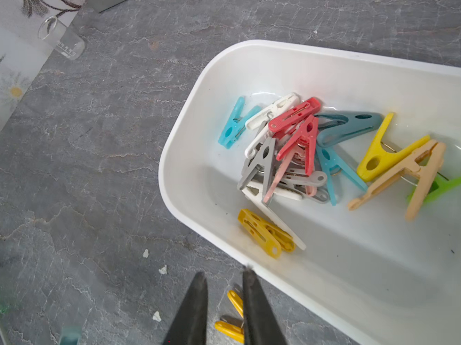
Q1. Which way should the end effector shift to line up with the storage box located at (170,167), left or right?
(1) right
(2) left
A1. 2

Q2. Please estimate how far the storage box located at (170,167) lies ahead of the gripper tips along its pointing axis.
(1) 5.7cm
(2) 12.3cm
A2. 2

